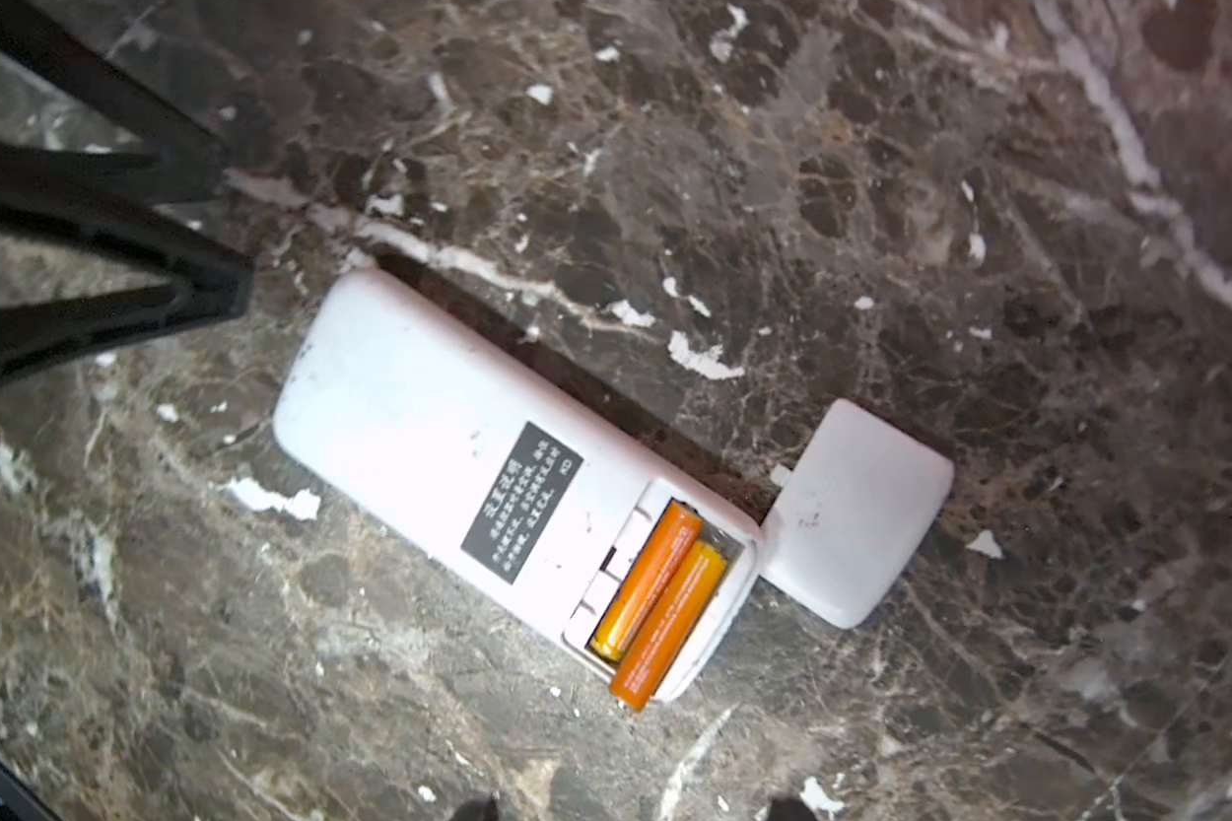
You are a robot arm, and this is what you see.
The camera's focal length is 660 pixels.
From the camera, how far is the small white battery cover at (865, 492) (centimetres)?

That's 16.9 cm.

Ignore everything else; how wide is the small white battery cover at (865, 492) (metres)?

About 0.035 m, judging by the image.

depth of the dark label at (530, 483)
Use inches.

That's 6.7 in.

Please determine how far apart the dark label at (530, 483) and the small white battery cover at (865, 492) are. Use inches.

Close to 3.4 in.

